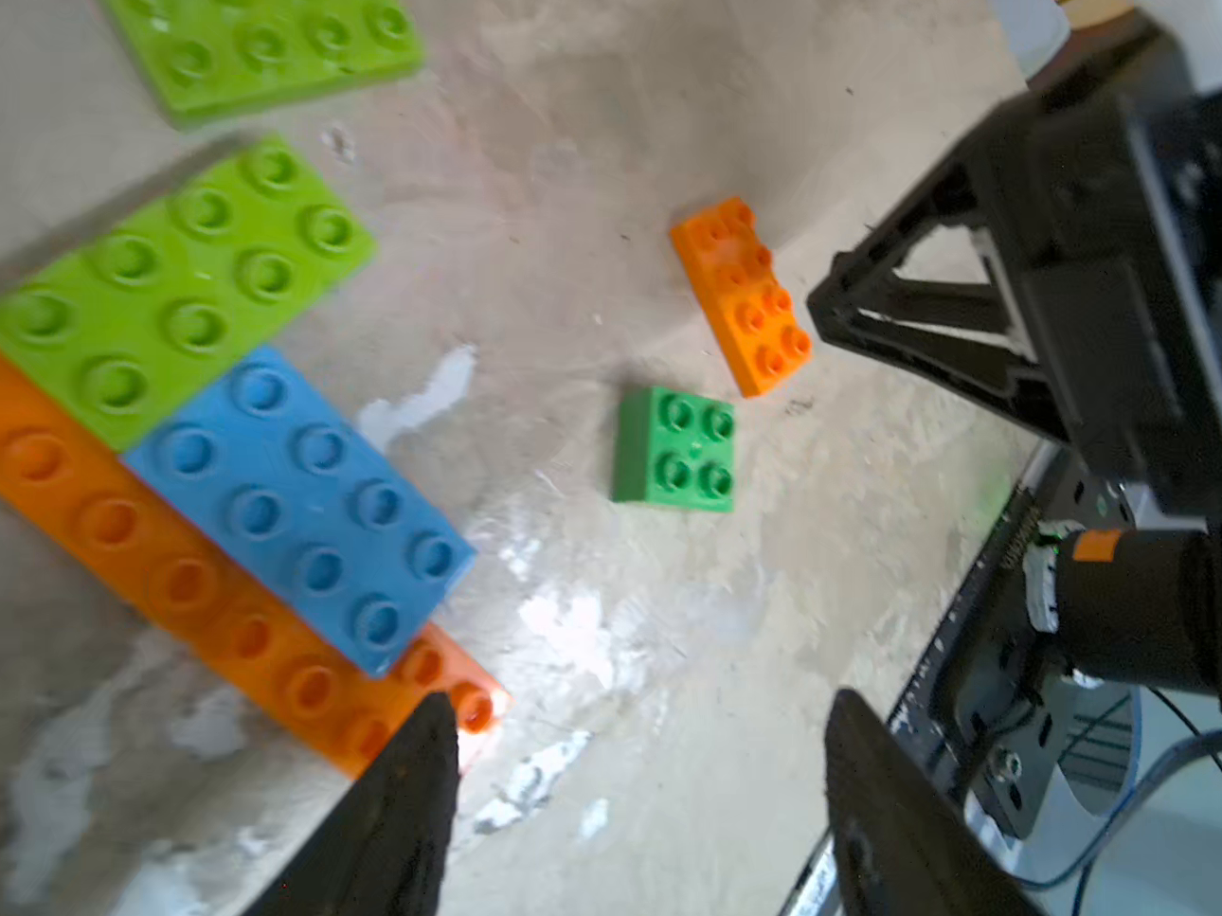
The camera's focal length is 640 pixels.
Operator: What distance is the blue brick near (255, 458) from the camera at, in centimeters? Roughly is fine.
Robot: 13 cm.
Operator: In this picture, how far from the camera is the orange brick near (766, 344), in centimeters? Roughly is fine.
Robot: 23 cm.
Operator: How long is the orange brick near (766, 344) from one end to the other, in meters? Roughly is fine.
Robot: 0.06 m.
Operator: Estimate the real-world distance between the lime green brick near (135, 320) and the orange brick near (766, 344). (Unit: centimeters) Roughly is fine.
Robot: 18 cm.
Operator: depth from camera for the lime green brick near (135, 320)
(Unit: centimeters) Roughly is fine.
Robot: 12 cm.
